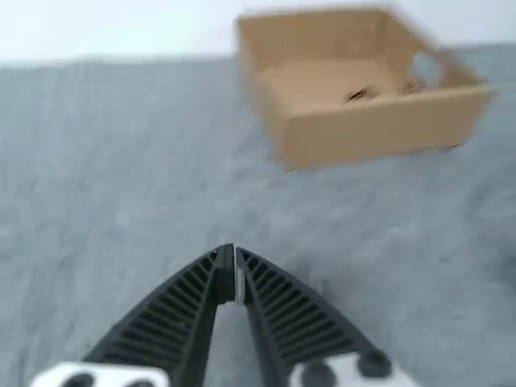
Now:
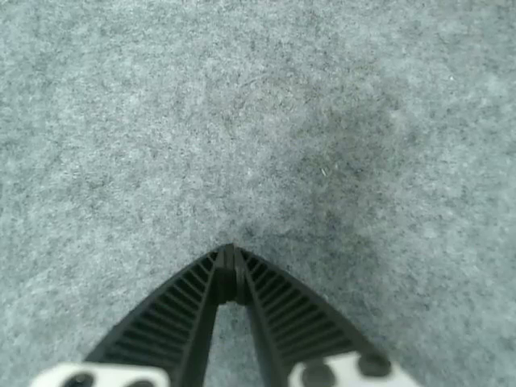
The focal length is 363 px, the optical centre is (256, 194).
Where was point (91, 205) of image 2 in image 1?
hidden
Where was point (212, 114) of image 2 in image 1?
hidden
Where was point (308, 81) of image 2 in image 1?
hidden
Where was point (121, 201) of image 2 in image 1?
hidden
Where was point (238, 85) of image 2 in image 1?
hidden
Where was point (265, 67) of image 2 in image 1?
hidden
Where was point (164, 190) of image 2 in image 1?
hidden
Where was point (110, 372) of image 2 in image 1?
on the gripper
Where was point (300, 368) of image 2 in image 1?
on the gripper
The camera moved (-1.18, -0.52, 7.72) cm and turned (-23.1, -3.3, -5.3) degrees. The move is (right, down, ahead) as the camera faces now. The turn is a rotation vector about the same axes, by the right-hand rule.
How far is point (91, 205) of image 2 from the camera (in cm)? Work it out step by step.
Match in image 1: hidden, so can't triangulate
Depth by eye ≈ 15.4 cm
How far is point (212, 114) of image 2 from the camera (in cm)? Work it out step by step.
Match in image 1: hidden, so can't triangulate
Depth by eye ≈ 16.8 cm
